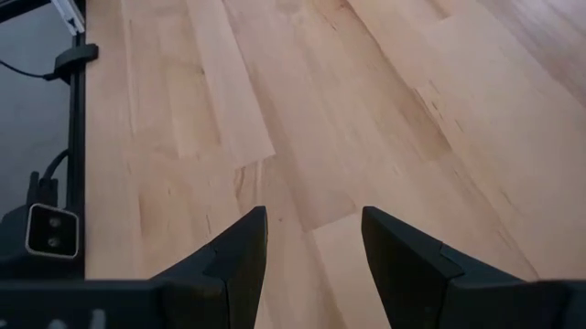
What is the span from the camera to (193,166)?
0.936 feet

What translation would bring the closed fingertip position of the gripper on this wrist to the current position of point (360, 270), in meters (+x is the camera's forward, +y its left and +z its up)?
(0.110, -0.041, -0.059)

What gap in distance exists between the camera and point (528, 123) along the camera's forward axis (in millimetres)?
242

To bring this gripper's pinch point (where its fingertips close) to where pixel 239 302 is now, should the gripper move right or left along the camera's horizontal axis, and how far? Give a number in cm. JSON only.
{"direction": "left", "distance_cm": 2.2}

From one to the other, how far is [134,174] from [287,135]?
15.8 centimetres

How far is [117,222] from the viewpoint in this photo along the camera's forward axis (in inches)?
10.84

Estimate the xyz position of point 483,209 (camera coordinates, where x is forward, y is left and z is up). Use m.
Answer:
(0.221, -0.145, -0.032)

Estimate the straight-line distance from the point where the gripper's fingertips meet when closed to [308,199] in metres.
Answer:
0.141

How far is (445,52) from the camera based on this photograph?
0.286 meters

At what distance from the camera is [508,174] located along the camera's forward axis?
0.750 feet

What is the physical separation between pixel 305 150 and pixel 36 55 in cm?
43.9

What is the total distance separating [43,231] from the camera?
0.238 m

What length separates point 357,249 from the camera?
0.226m

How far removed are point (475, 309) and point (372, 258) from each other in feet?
0.148

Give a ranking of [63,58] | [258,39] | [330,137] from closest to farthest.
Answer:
[330,137], [258,39], [63,58]

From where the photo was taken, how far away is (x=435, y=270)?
6.3 centimetres

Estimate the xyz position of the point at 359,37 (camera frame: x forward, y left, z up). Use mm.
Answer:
(315, -73, 138)

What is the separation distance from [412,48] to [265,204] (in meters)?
0.211

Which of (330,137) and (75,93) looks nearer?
(330,137)

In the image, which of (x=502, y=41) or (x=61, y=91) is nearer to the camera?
(x=502, y=41)

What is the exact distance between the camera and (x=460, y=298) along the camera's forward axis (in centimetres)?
5.6

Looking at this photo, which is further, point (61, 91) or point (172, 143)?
point (61, 91)

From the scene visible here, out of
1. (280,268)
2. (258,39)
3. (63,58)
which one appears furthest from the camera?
(63,58)

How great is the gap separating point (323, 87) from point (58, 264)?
0.281 meters

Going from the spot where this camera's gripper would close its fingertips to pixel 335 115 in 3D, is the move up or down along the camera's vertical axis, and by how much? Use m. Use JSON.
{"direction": "up", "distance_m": 0.067}

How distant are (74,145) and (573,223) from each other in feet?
1.512

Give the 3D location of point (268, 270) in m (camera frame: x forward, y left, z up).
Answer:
(0.232, 0.017, -0.081)
